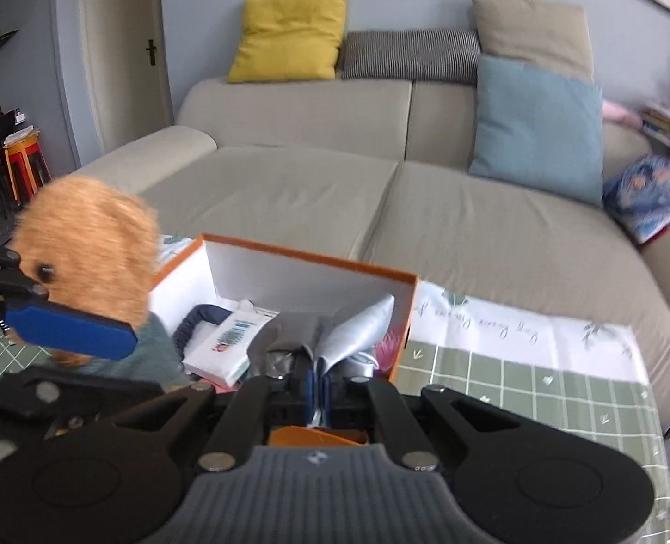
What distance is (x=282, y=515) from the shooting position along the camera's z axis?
0.045 meters

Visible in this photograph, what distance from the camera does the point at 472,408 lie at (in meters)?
0.084

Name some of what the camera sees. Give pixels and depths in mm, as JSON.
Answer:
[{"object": "white packet", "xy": [228, 343], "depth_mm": 346}, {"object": "bear", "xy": [89, 255], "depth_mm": 137}, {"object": "green gridded tablecloth", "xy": [532, 398], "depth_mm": 361}, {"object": "beige sofa", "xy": [324, 199], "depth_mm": 783}, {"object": "cloth", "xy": [348, 333], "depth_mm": 132}, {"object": "box", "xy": [310, 259], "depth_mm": 410}]

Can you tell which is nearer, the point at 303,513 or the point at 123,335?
the point at 303,513

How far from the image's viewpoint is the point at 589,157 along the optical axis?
78.0 centimetres

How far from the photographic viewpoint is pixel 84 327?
0.364ft

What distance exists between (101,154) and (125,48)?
0.920 meters

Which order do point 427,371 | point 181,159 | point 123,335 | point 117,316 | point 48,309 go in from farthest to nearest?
point 181,159, point 427,371, point 117,316, point 123,335, point 48,309

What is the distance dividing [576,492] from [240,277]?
0.459m

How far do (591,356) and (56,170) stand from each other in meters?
3.220

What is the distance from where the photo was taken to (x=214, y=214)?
74.2 centimetres

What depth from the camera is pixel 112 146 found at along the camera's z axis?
2174 mm

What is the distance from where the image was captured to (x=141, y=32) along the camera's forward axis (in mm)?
2044

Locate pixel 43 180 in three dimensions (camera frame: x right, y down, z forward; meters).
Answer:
(-2.341, -0.767, 1.983)

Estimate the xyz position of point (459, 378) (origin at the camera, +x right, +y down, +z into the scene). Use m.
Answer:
(0.155, 0.130, 0.396)

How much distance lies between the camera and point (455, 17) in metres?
0.944

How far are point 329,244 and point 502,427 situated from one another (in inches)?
22.70

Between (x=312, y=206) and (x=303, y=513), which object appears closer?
(x=303, y=513)
